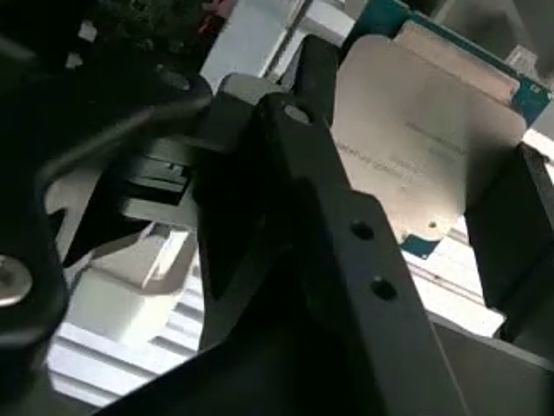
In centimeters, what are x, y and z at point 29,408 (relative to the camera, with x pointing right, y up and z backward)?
(-2.2, -1.8, -6.6)

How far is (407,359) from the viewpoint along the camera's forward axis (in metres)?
0.070

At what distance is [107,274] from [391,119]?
160 mm

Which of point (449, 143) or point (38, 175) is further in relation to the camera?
point (449, 143)

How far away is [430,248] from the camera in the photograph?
15.5 centimetres

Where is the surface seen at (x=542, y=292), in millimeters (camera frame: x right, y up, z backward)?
(47, -15, -114)

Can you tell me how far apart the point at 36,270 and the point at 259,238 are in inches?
1.41

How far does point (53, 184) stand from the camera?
0.270 feet

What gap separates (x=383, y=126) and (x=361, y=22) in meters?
0.022

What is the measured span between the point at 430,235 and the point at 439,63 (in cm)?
4.1

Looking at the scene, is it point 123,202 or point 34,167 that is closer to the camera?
point 34,167

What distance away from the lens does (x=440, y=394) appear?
6.7 centimetres

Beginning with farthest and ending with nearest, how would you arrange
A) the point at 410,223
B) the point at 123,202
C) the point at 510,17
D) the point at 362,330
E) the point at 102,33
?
1. the point at 102,33
2. the point at 510,17
3. the point at 410,223
4. the point at 123,202
5. the point at 362,330

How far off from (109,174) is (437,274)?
381 millimetres

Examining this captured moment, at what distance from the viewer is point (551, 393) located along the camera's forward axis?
0.084m

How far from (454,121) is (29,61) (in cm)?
30.6

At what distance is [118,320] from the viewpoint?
0.275 meters

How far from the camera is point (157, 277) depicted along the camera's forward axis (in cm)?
27.0

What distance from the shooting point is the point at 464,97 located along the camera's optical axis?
13.4 cm

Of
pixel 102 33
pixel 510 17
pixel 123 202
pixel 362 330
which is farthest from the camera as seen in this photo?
pixel 102 33

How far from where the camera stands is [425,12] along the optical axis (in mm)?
323

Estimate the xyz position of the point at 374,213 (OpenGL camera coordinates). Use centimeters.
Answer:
(1.3, -0.1, -9.1)

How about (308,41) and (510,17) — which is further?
(510,17)
